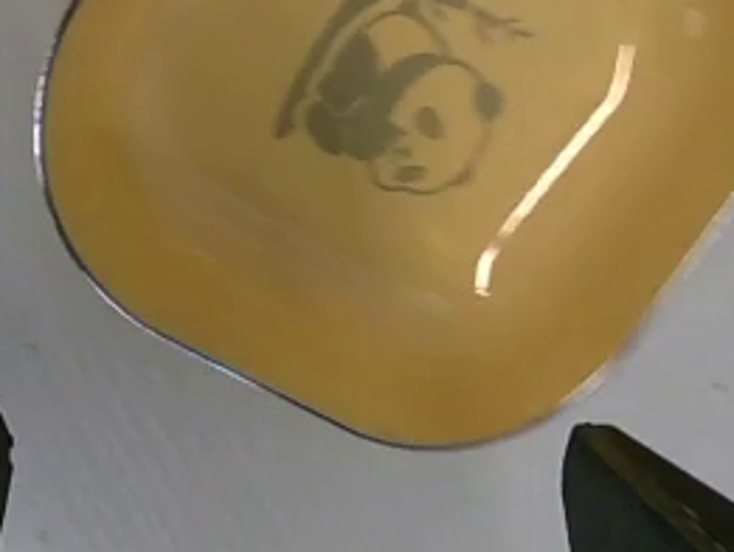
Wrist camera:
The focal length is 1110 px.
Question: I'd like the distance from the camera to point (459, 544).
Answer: Estimated at 313mm.

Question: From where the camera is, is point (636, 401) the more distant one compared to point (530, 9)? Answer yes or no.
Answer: yes

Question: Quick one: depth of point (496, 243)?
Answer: About 271mm from the camera.

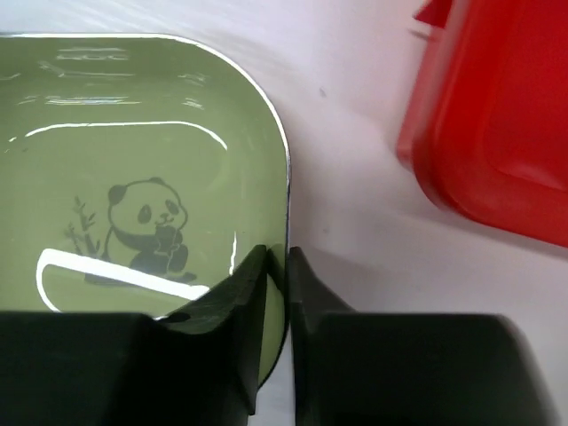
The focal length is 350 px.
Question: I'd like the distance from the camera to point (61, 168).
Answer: Estimated at 152mm.

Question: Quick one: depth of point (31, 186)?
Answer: About 152mm from the camera.

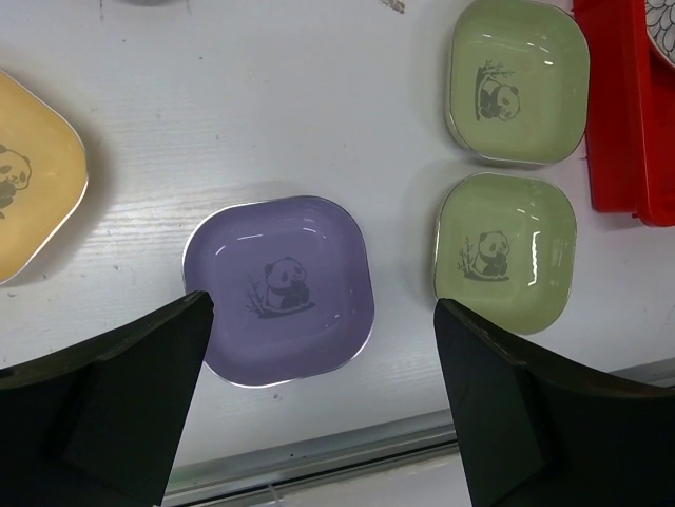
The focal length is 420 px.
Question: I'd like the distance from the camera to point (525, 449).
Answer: Estimated at 77mm.

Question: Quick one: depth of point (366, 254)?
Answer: About 339mm from the camera.

